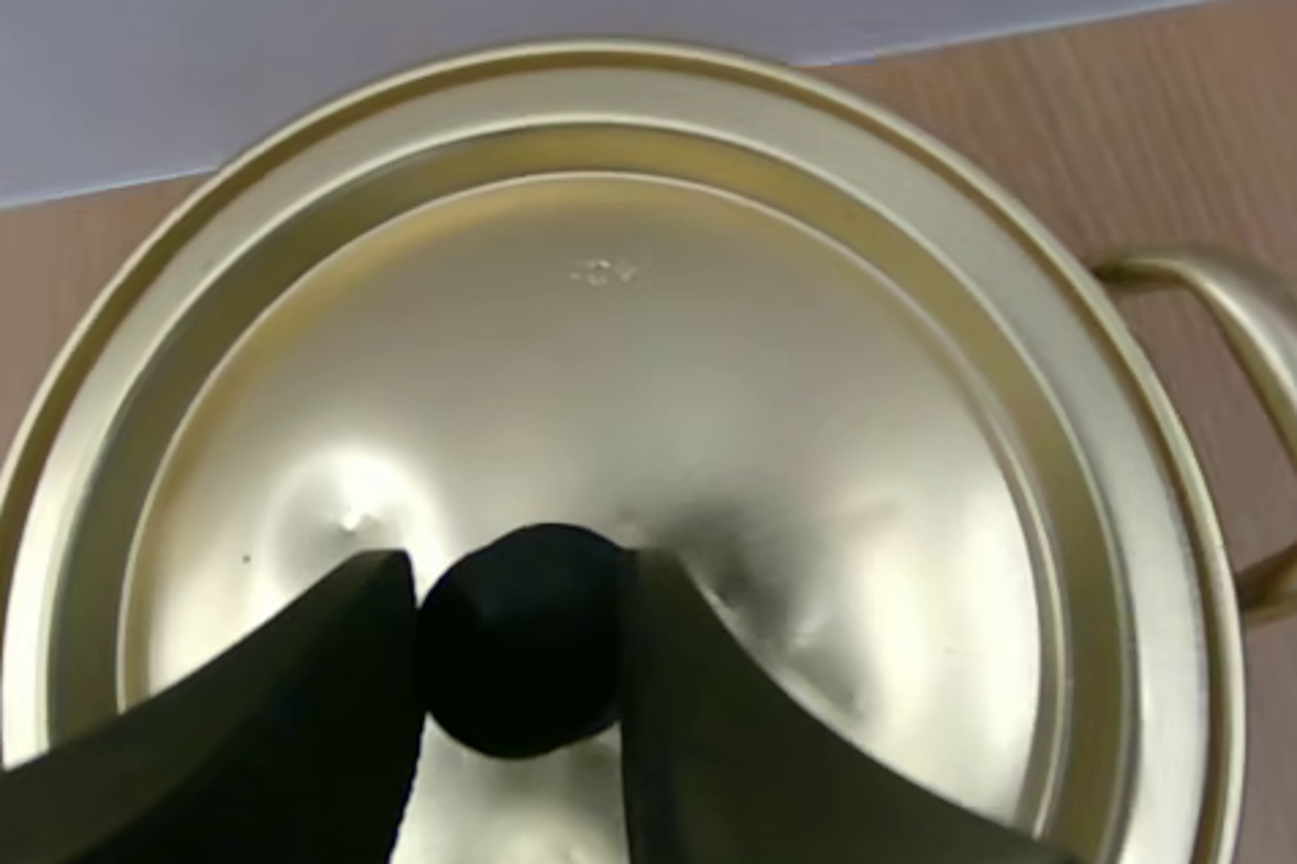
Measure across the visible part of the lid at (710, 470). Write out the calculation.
Real size ≈ 16.9 cm
Endpoints: (55, 369), (1208, 548)
Size in pixels = √((1208 − 55)² + (548 − 369)²) = 1167 px
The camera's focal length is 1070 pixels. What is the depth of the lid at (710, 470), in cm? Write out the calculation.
Distance = focal length × real size ÷ size in pixels = 1070 × 16.9 ÷ 1167 = 15.5 cm
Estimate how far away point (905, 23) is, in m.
0.23
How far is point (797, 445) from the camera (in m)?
0.15
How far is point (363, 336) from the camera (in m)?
0.16
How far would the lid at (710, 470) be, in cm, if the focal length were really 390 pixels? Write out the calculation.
Distance = focal length × real size ÷ size in pixels = 390 × 16.9 ÷ 1167 = 5.6 cm
